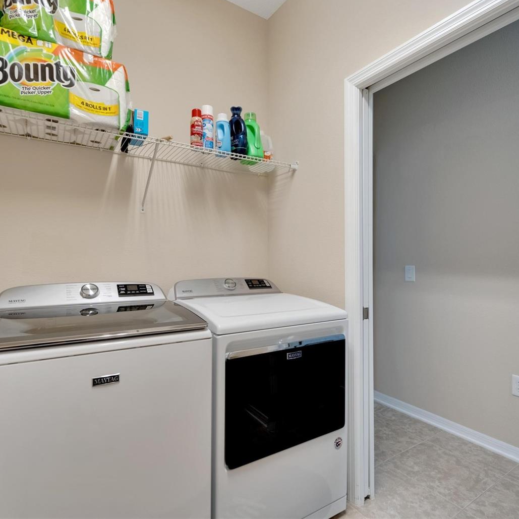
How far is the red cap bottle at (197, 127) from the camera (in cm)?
170.8
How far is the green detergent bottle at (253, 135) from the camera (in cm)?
188.6
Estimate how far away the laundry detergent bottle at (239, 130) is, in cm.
183.6
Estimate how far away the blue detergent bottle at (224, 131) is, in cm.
178.7
